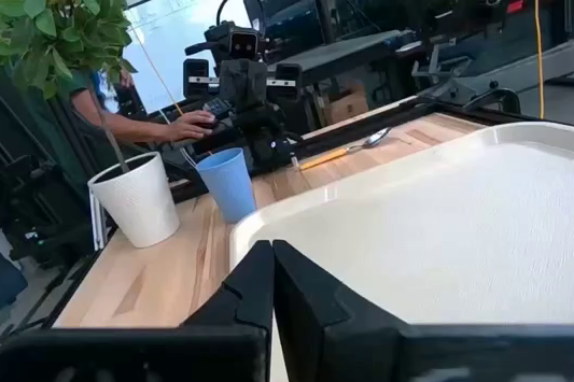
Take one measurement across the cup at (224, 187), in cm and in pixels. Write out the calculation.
Real span ≈ 6.8 cm
Edges: (211, 194), (249, 176)
Apparent span = √((249 - 211)² + (194 - 176)²) = 42 px
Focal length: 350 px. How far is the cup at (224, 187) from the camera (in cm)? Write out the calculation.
Distance = focal length × real span / apparent span = 350 × 6.8 / 42 = 56.7 cm
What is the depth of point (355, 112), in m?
3.352
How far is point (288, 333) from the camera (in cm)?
8.3
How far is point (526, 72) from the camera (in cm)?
315.0
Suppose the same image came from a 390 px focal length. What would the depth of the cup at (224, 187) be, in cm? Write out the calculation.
Distance = focal length × real span / apparent span = 390 × 6.8 / 42 = 63.1 cm
